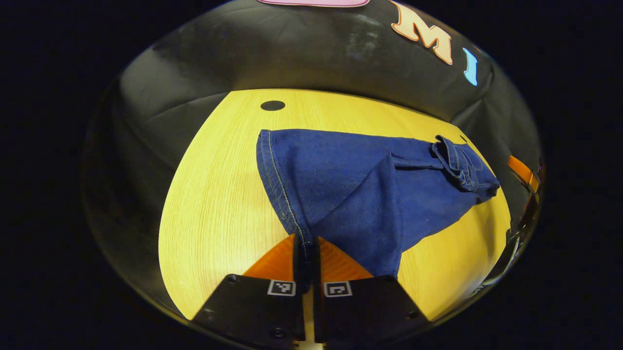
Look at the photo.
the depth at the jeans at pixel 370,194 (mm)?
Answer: That's 173 mm.
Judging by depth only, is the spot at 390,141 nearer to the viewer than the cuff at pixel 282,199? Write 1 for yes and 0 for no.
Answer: 0
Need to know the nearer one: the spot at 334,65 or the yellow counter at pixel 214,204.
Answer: The yellow counter at pixel 214,204 is nearer the lens.
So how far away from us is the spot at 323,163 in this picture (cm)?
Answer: It's roughly 19.5 cm from the lens.
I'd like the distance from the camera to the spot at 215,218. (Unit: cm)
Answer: The camera is 14.5 cm from the spot at 215,218.
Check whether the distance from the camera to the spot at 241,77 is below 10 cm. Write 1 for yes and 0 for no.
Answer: 0
